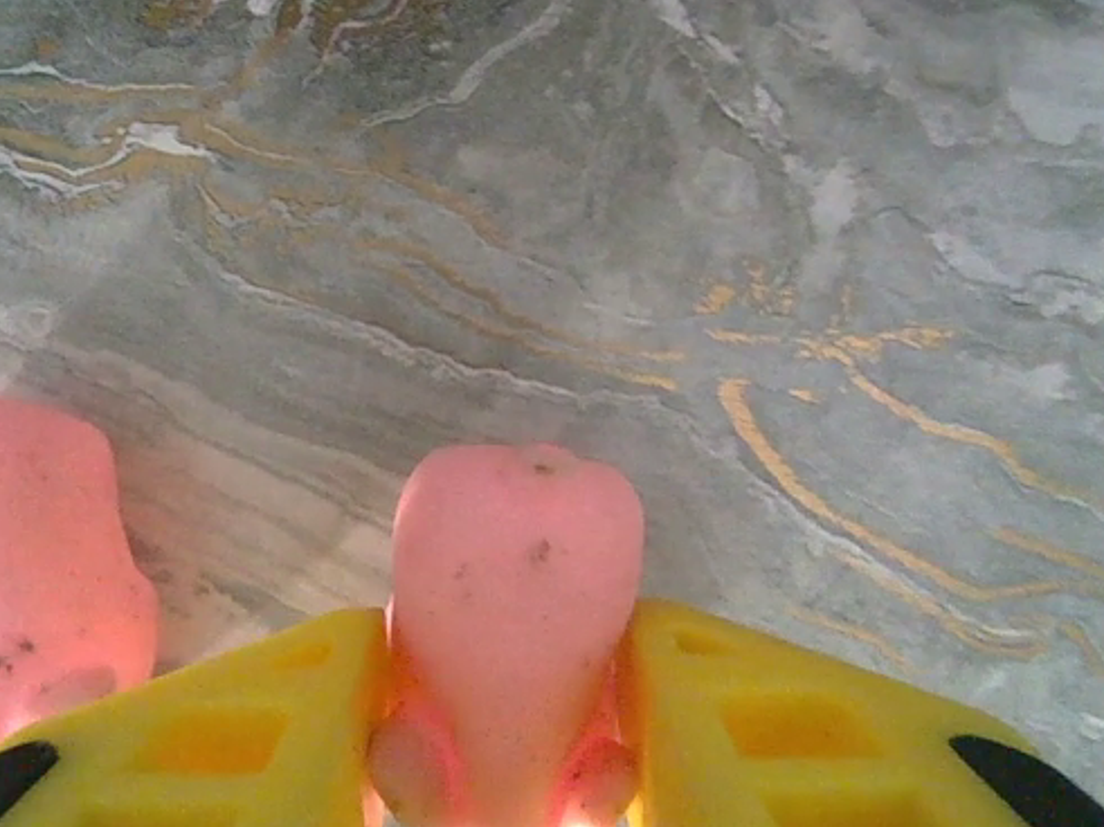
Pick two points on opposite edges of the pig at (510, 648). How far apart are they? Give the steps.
Real size: about 2.2 cm
Opposite edges: (387, 644), (614, 652)
Size in pixels = sqrt((614 - 387)^2 + (652 - 644)^2) = 227 px
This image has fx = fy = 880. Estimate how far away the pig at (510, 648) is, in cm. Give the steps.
Depth = focal length * real size / size in pixels = 880 * 2.2 / 227 = 8.5 cm
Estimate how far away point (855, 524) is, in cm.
11.1
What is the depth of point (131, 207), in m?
0.110
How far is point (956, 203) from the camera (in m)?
0.112
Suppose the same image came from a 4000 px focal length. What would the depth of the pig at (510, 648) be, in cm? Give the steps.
Depth = focal length * real size / size in pixels = 4000 * 2.2 / 227 = 38.8 cm
